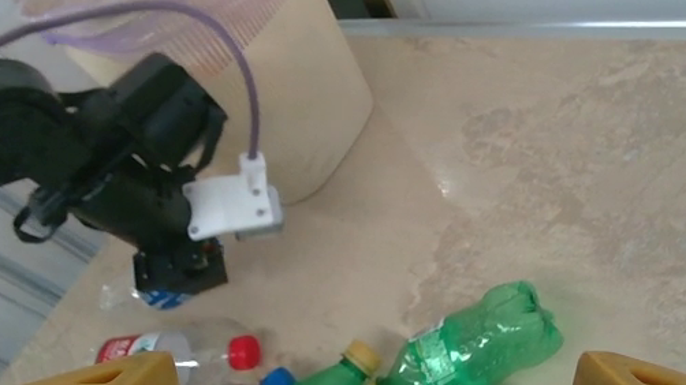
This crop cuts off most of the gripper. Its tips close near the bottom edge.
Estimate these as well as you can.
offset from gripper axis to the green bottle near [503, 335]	9.0 cm right; 19.5 cm down
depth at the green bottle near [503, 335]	38.0 cm
